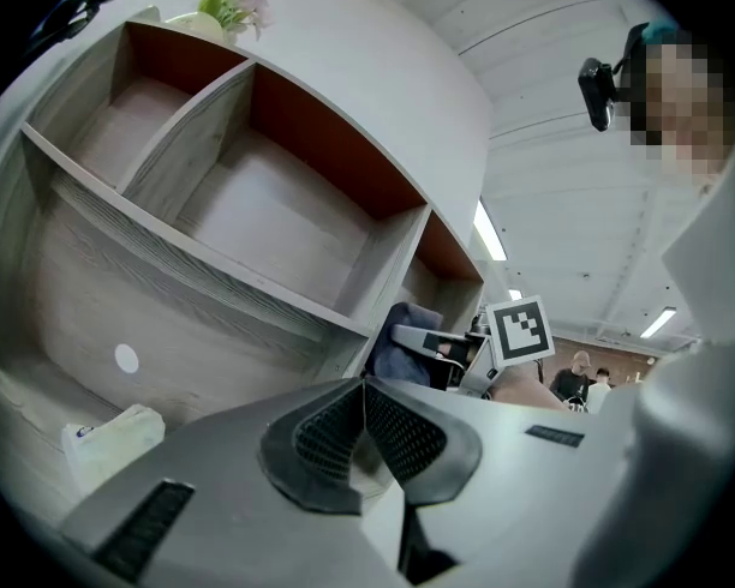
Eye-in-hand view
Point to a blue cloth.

column 395, row 364

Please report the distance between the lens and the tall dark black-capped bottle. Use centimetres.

I don't see any tall dark black-capped bottle in this image.

